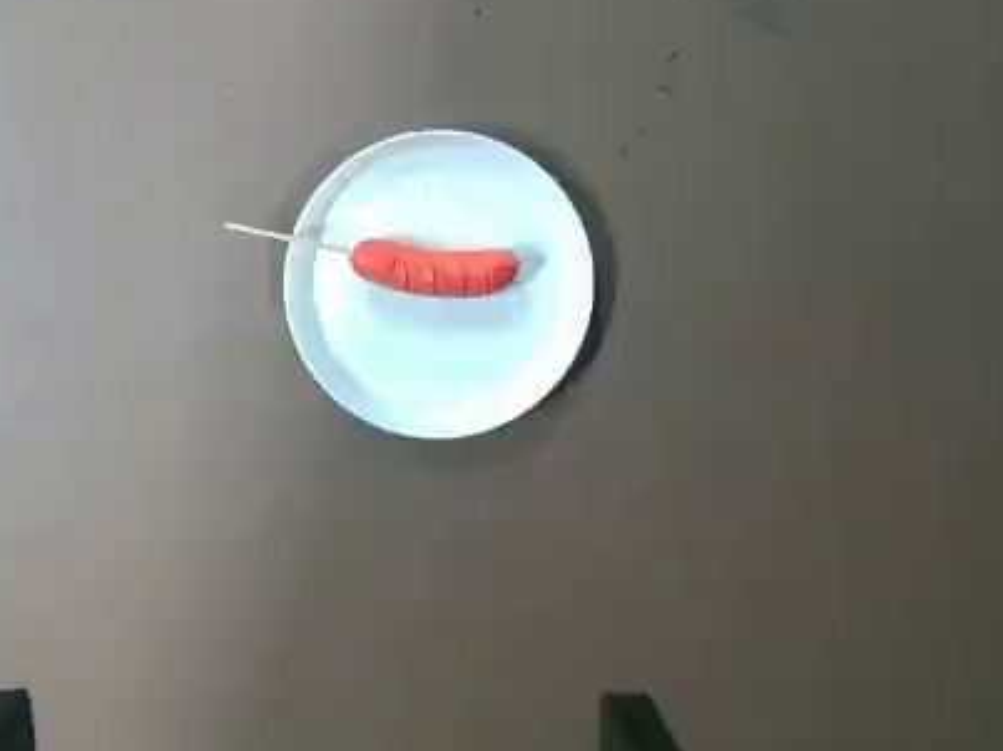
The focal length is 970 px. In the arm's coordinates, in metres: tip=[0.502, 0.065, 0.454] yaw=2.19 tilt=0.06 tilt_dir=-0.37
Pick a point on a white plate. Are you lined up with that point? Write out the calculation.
White plate: pixel (419, 366)
Spot straight below the gripper: (398, 347)
Offset right in the picture ≈ 0.013 m
Offset up in the picture ≈ -0.011 m
Picture right, in the arm's axes = (cos(yaw), sin(yaw)) = (cos(2.19), sin(2.19)) = (-0.580, 0.814)
Picture up, in the arm's axes = (-sin(yaw), cos(yaw)) = (-0.814, -0.580)
Move = offset right · picture right + offset up · picture up = 0.013 · (-0.580, 0.814) + (-0.011) · (-0.814, -0.580) = (0.001, 0.017) m
New position = tip + move = (0.502, 0.065) + (0.001, 0.017) = (0.503, 0.082) m
Distance to move = √(0.001² + 0.017²) = 0.017 m
Lined up (within 0.02 m)? 0.017 < 0.02, so yes
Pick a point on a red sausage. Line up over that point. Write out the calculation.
Red sausage: pixel (399, 267)
Spot straight below the gripper: (398, 347)
Offset right in the picture ≈ 0.002 m
Offset up in the picture ≈ 0.051 m
Picture right, in the arm's axes = (cos(yaw), sin(yaw)) = (cos(2.19), sin(2.19)) = (-0.580, 0.814)
Picture up, in the arm's axes = (-sin(yaw), cos(yaw)) = (-0.814, -0.580)
Move = offset right · picture right + offset up · picture up = 0.002 · (-0.580, 0.814) + 0.051 · (-0.814, -0.580) = (-0.043, -0.028) m
New position = tip + move = (0.502, 0.065) + (-0.043, -0.028) = (0.459, 0.037) m
Distance to move = √((-0.043)² + (-0.028)²) = 0.051 m
Lined up already (within 0.02 m)? 0.051 ≥ 0.02, so no
